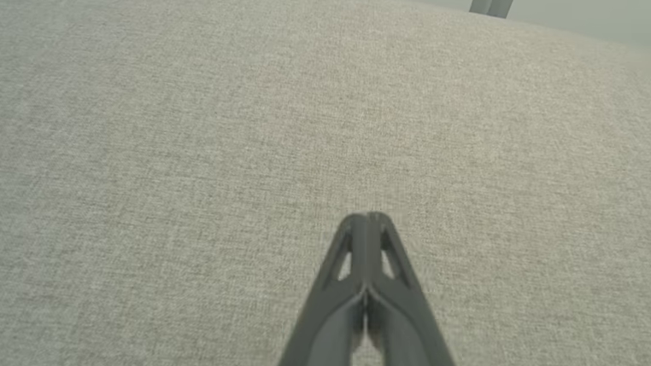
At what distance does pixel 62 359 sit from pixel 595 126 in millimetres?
278

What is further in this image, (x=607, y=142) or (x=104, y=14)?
(x=104, y=14)

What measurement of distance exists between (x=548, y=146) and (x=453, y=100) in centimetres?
5.8

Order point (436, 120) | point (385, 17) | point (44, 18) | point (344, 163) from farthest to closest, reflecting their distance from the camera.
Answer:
point (385, 17), point (44, 18), point (436, 120), point (344, 163)

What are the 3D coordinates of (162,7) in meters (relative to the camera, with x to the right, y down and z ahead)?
(-0.105, -0.114, 0.286)

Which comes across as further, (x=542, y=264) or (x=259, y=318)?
(x=542, y=264)

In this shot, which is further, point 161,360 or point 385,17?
point 385,17

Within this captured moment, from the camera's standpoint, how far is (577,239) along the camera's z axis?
0.177 meters

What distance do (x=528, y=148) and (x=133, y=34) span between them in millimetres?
232

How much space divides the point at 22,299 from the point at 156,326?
1.77 inches

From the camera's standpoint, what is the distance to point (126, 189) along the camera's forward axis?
172 mm

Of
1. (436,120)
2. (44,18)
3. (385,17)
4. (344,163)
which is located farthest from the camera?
(385,17)

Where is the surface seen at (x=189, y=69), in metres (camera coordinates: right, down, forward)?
(-0.072, -0.061, 0.235)

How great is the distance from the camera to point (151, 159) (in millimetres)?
185

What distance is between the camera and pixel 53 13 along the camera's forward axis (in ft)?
0.876

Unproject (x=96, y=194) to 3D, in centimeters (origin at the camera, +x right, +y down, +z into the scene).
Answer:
(-8.9, 0.5, 17.0)

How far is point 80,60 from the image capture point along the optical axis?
0.757ft

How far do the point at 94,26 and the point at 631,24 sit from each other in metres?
0.760

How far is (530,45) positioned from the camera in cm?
32.1

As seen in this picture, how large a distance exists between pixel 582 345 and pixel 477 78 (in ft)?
0.569

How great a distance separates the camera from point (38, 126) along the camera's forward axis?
0.629ft

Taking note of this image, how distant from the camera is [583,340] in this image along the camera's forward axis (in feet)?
0.478

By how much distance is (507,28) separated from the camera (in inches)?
13.56
